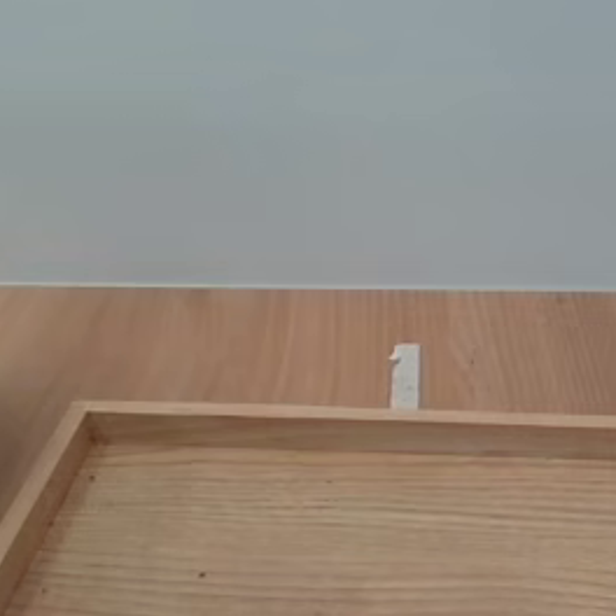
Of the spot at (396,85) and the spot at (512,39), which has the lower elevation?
It's the spot at (396,85).
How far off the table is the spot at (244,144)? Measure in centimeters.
It's 7.7 centimeters up.
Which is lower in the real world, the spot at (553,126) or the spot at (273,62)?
It's the spot at (553,126).
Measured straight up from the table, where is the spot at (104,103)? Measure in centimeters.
It's 9.7 centimeters up.
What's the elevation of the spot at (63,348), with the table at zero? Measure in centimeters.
It's 0.0 centimeters up.
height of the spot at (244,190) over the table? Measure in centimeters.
Its height is 5.3 centimeters.
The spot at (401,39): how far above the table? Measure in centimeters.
It's 12.5 centimeters up.
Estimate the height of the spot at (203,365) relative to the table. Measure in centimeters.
It's 0.0 centimeters up.
